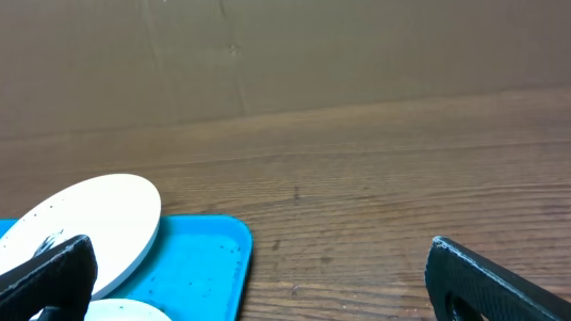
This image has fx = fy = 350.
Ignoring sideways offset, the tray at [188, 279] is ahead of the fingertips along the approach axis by 0.161 m.
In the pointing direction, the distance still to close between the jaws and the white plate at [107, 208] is 0.267 m.
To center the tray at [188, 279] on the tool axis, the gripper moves 0.067 m left and 0.191 m down.
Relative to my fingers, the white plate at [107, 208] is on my left.
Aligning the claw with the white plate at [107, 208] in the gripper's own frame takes 0.187 m left and 0.192 m down.
